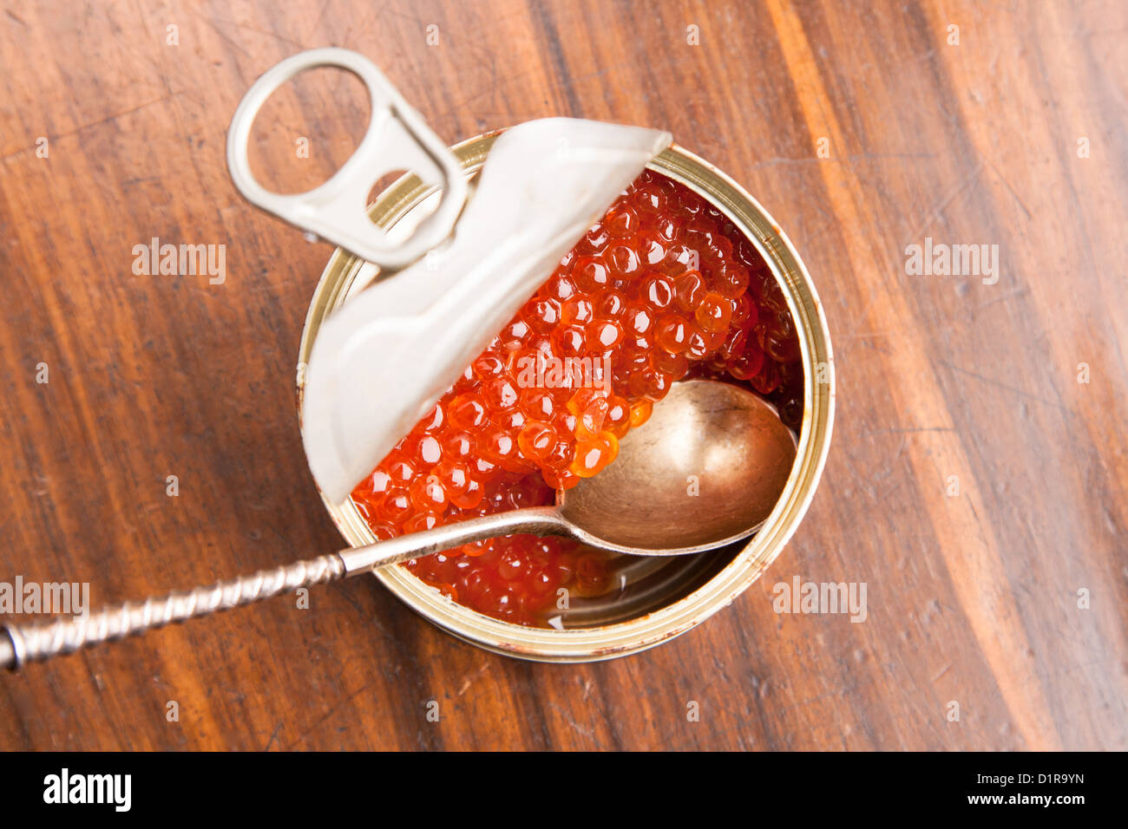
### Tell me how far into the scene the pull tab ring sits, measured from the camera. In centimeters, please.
roughly 16.2 cm

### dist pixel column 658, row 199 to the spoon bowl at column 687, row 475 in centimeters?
roughly 4.9 cm

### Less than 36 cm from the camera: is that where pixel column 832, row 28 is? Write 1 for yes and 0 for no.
1

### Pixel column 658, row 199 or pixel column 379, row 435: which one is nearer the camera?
pixel column 379, row 435

